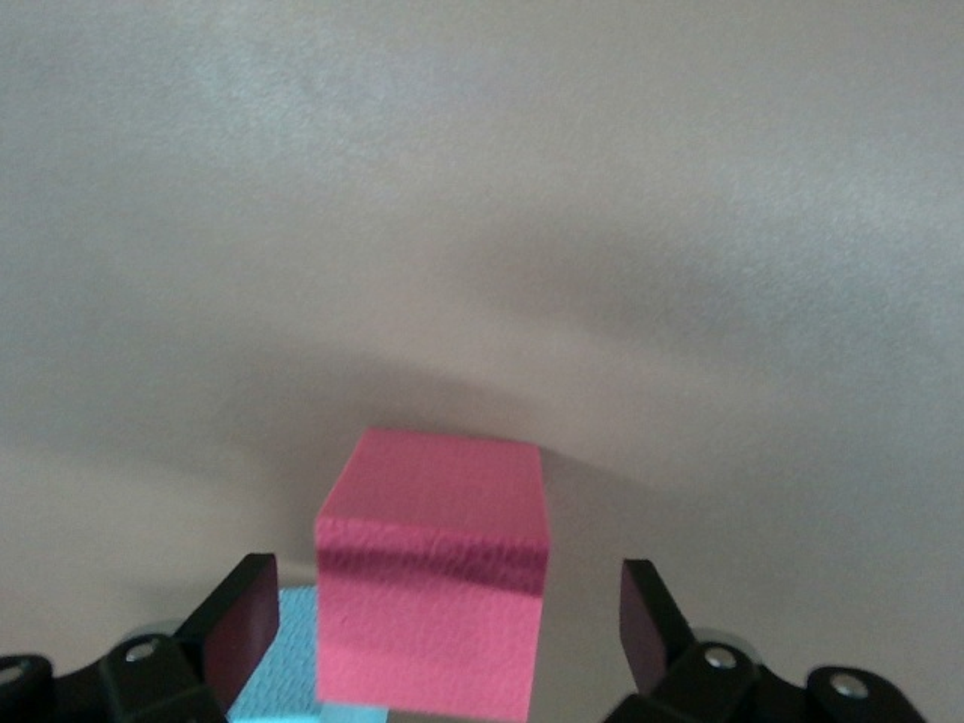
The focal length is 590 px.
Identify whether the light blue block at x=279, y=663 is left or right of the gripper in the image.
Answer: Left.
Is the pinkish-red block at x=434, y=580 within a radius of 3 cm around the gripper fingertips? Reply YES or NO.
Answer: YES.
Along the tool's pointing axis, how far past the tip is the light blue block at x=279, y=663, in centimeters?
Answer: 1.9 cm.
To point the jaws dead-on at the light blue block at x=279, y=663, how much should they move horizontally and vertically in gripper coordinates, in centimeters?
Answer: 5.6 cm to the left / 3.4 cm down.
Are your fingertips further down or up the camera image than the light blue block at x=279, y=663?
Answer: Up.
